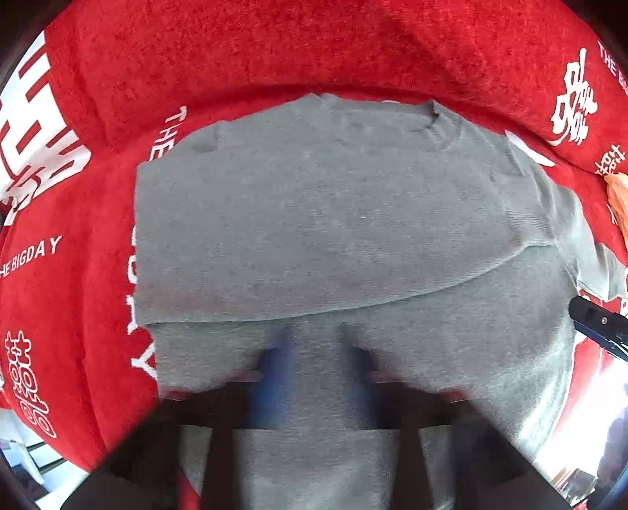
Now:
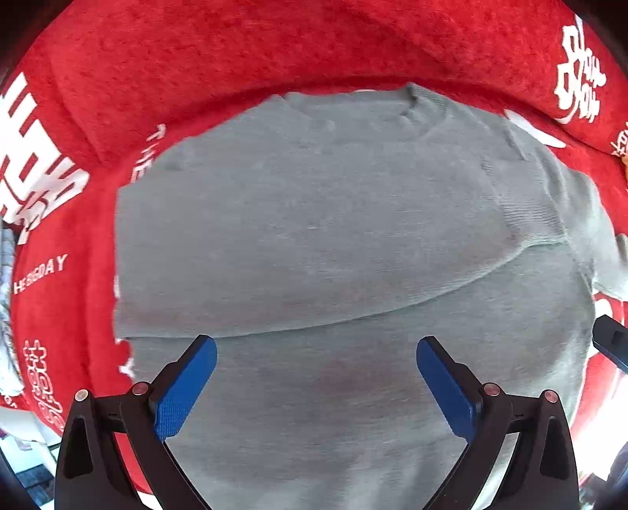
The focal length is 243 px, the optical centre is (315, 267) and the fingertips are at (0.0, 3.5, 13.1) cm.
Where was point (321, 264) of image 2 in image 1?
[366, 250]
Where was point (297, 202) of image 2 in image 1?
[343, 193]
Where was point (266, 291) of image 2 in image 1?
[315, 274]
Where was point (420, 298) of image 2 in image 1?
[447, 283]
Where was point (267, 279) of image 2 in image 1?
[316, 262]
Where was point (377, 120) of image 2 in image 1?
[407, 130]
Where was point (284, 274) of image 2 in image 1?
[333, 258]
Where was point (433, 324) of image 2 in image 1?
[458, 305]
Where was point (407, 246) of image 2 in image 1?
[435, 239]
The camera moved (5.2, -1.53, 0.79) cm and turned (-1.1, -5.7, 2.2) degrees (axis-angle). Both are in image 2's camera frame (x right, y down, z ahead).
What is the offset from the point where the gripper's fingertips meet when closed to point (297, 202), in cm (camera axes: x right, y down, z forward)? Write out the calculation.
Same point in image 1: (343, 193)
Lens distortion: small
Corrected for the turn = (343, 193) rotated by (1.1, 5.7, -2.2) degrees = (365, 185)
Parallax in x = 365 - 297 = 68 px
Pixels from centre = 365 - 315 = 50 px
Depth = (focal length · move right - pixels from centre · move ahead) / parallax = (243 · 5.2 - 50 · 0.79) / 68 = (1263.6 - 39.5) / 68 = 1224.1 / 68 = 18.0 cm
Right of the camera = (x - centre x) · depth / focal length = (297 - 315) · 18.0 / 243 = -1.3 cm
Down from the camera = (y - centre y) · depth / focal length = (202 - 267) · 18.0 / 243 = -4.8 cm
Offset = (right, down, depth) - fingertips = (-1.3, -4.8, 18.0) - (0.0, 3.5, 13.1) = (-1.3, -8.3, 4.9) cm
Between the fingers? no
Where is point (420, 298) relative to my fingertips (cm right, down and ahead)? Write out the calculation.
Same point in image 1: (447, 283)
Lens distortion: too large to triangulate
Depth ≈ 14.7 cm
Right of the camera ≈ 6.9 cm
Down from the camera ≈ 2.0 cm
Offset = (right, down, depth) - fingertips = (6.9, 2.0, 14.7) - (0.0, 3.5, 13.1) = (6.9, -1.5, 1.6) cm
Between the fingers? no
